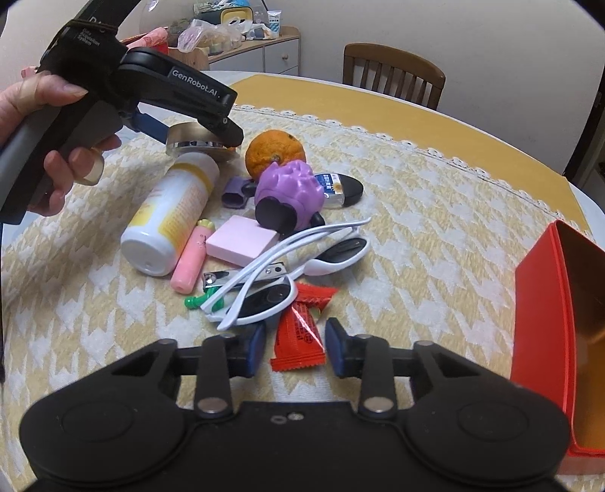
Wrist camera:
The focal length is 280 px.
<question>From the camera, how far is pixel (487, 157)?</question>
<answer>about 32.3 centimetres</answer>
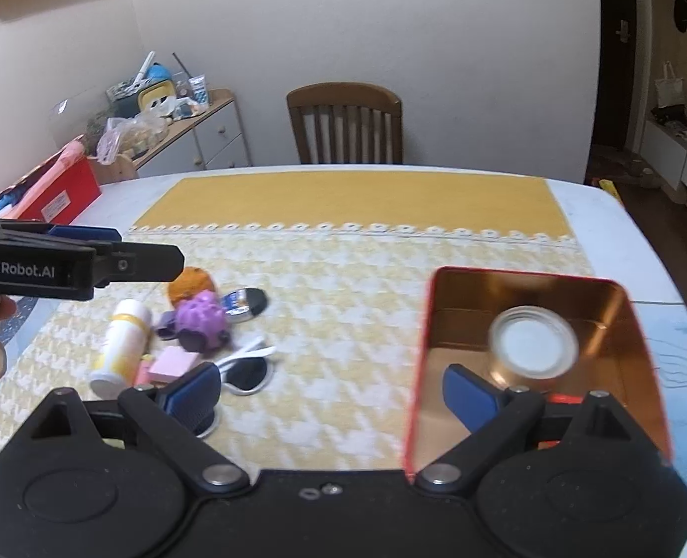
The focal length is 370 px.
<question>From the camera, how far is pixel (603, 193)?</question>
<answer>about 49.2 centimetres</answer>
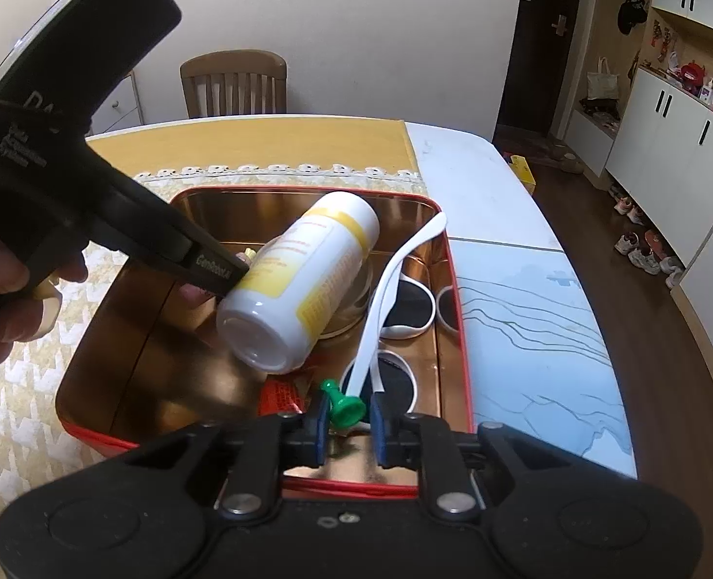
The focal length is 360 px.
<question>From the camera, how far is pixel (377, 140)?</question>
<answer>about 43.7 centimetres</answer>
